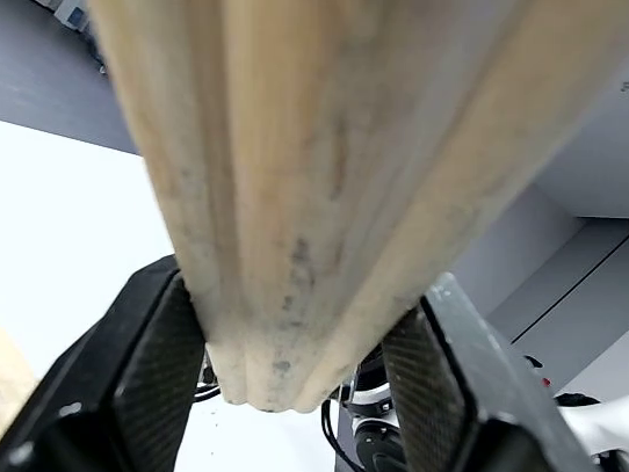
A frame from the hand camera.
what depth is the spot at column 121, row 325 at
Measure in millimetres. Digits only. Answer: 60
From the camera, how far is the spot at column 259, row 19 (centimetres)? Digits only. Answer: 3.2
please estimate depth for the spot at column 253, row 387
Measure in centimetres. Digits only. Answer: 10.0
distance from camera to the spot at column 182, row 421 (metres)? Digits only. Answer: 0.070
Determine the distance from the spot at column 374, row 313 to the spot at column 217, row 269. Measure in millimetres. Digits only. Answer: 30
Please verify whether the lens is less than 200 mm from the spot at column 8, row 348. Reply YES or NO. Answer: NO
